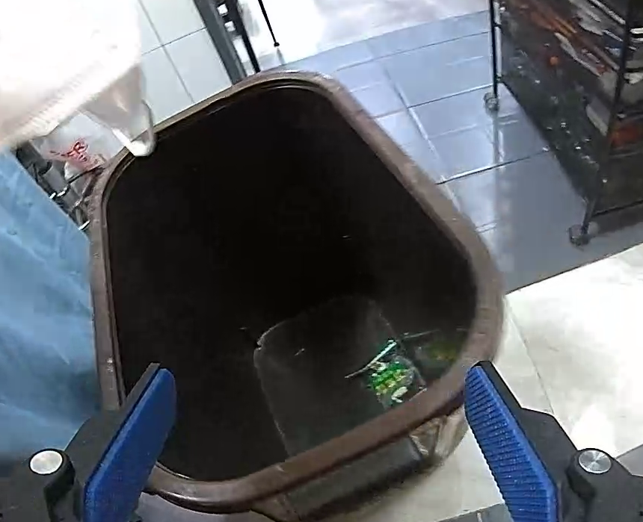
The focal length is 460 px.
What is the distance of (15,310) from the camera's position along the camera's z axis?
0.943 feet

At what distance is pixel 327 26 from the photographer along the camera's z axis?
73.35 inches

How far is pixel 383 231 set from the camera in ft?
1.213

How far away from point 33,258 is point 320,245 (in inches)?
11.79

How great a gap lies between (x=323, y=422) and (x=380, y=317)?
5.55 inches

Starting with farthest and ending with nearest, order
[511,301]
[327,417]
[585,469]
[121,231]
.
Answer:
[511,301] → [327,417] → [121,231] → [585,469]

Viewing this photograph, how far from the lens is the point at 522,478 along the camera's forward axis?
7.5cm

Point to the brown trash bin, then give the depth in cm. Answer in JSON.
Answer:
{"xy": [291, 293], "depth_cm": 55.5}

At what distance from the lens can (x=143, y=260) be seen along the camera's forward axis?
0.353m

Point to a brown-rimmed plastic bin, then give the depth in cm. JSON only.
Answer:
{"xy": [478, 285], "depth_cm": 20.2}

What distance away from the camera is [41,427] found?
0.215m

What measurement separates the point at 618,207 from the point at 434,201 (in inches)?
26.85

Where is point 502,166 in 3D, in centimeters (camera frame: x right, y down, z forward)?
(39.0, -20.4, 92.8)

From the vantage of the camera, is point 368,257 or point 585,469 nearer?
point 585,469

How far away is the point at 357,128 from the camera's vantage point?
0.297m

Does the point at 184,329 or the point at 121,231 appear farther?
the point at 184,329

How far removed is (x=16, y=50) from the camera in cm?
9.2

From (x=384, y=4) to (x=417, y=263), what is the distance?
78.08 inches

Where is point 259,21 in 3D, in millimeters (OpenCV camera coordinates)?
(-295, -1139, 1965)
